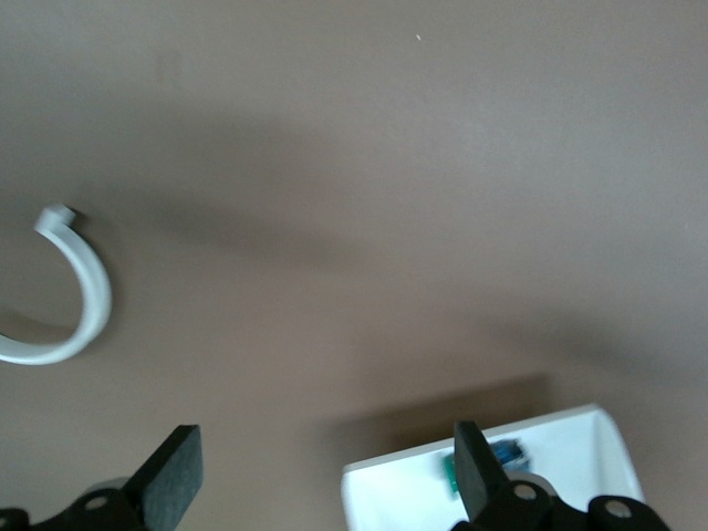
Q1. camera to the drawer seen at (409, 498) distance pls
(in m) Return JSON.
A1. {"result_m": 0.477}

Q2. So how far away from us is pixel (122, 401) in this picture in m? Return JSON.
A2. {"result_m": 0.481}

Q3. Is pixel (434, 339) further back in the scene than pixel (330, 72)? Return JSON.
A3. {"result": true}

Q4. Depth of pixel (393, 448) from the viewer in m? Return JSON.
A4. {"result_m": 0.509}

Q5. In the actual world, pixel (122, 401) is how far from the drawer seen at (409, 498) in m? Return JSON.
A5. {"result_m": 0.342}

